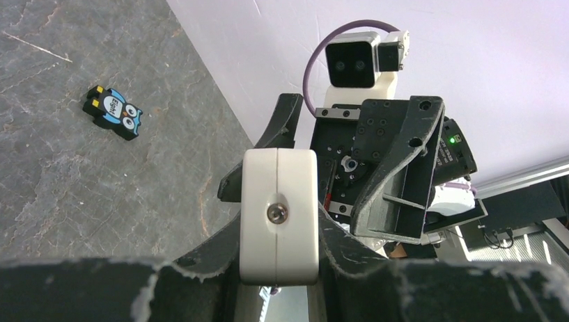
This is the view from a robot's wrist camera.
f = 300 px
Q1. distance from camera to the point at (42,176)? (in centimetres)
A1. The camera sees the point at (42,176) at a depth of 30.0 cm.

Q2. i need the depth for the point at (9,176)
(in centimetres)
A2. The distance between the lens and the point at (9,176) is 27.5 cm.

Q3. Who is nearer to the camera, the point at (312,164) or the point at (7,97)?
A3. When the point at (312,164) and the point at (7,97) are compared by distance to the camera, the closer is the point at (312,164).

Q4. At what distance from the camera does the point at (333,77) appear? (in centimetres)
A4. Along the camera's viewing axis, the point at (333,77) is 26.9 cm out.

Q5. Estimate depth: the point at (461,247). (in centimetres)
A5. The range from the camera to the point at (461,247) is 97.5 cm.

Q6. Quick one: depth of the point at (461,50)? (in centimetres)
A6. The z-distance from the camera to the point at (461,50) is 65.2 cm.

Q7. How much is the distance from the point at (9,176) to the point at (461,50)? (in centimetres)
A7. The distance separating the point at (9,176) and the point at (461,50) is roughly 78.5 cm.

